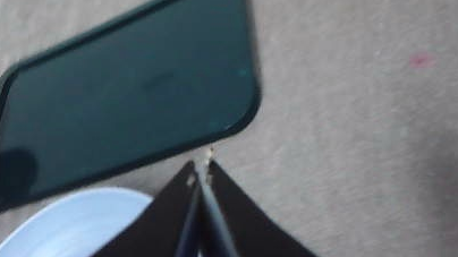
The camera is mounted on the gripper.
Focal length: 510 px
[request] Tell me if the black tray at pixel (123, 90) is further right than the fingers.
Options: Yes | No
[reply] No
[request] How far in front of the end effector tip, along its axis, is the black tray at pixel (123, 90)?
Options: 18.4 inches | 10.3 inches | 5.7 inches | 32.8 inches
[reply] 10.3 inches
